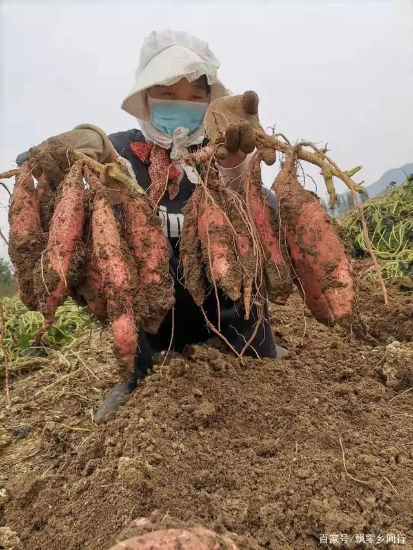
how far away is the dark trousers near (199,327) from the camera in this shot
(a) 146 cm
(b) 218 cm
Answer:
a
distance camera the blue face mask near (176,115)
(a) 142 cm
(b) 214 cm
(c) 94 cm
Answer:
a
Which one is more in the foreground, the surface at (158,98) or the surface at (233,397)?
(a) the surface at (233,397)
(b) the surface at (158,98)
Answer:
a
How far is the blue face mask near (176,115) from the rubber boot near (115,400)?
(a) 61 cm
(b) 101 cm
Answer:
a
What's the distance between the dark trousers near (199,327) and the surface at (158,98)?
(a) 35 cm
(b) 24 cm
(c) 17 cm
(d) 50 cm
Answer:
d
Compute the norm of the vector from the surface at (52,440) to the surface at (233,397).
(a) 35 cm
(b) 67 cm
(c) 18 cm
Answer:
a
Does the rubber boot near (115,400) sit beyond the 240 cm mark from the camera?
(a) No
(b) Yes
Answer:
a
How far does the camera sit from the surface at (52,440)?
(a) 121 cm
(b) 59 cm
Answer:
a
